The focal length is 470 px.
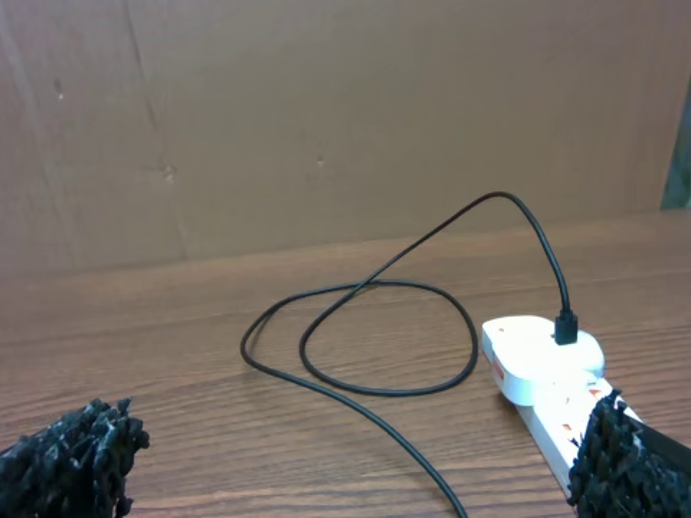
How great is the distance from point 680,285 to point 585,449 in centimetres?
47.4

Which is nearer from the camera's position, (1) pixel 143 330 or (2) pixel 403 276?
(1) pixel 143 330

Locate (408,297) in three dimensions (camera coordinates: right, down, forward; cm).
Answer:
(6.7, 4.0, 49.4)

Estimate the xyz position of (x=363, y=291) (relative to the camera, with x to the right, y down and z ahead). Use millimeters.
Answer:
(20, 36, 515)

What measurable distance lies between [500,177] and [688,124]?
0.26 m

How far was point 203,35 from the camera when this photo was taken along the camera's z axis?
0.53 meters

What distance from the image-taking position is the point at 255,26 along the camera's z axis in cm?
53.1

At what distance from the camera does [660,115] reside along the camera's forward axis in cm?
59.3

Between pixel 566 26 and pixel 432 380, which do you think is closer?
pixel 432 380

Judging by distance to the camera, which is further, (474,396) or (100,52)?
(100,52)

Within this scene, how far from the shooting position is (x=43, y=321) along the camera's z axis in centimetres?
52.1

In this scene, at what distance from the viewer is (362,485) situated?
0.29 meters

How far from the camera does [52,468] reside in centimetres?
7.2

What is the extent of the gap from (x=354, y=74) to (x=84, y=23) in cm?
30.7

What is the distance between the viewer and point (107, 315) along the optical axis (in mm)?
520

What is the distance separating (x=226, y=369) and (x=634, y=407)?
1.060 feet

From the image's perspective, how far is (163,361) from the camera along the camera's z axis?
432mm
